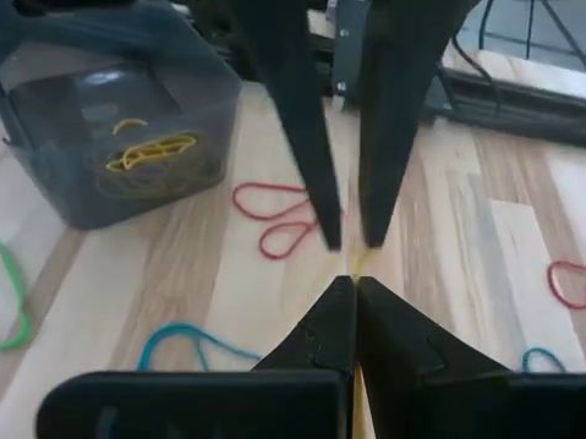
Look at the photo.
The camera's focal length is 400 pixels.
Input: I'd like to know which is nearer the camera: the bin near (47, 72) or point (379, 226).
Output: point (379, 226)
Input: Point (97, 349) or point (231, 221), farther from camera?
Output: point (231, 221)
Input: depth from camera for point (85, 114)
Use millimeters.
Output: 343 mm
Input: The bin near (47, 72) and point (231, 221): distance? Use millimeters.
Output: 230 mm
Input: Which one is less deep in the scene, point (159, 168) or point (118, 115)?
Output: point (159, 168)
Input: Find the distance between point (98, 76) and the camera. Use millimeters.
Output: 375 mm
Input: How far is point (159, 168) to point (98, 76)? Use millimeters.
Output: 176 mm
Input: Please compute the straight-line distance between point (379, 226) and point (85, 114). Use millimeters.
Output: 324 mm
